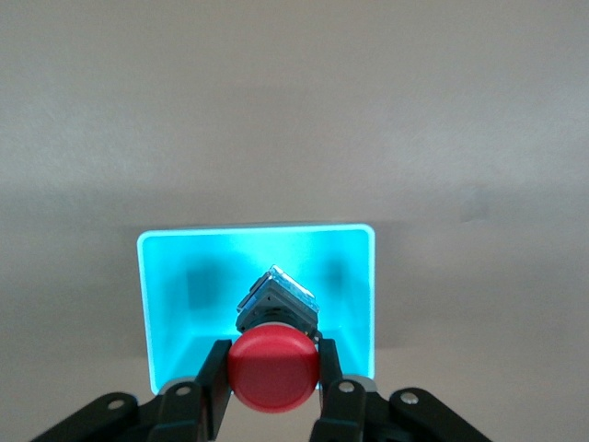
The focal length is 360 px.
Question: Which of the spot at pixel column 148, row 300 or the red cap at column 273, row 371 is the shorter distance from the camera?
Answer: the red cap at column 273, row 371

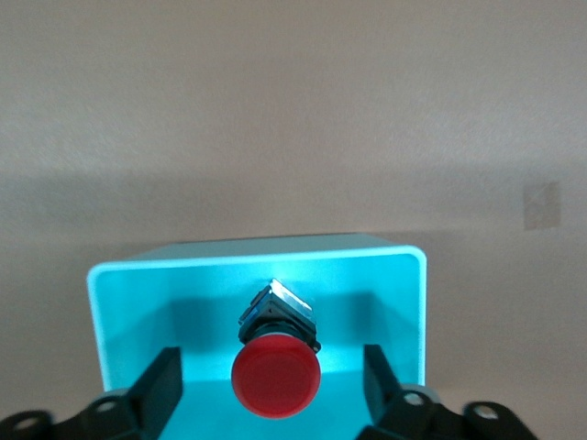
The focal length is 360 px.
Question: Which of the red button at column 275, row 376 or the spot at pixel column 38, row 294 is the shorter distance from the camera?
Answer: the red button at column 275, row 376

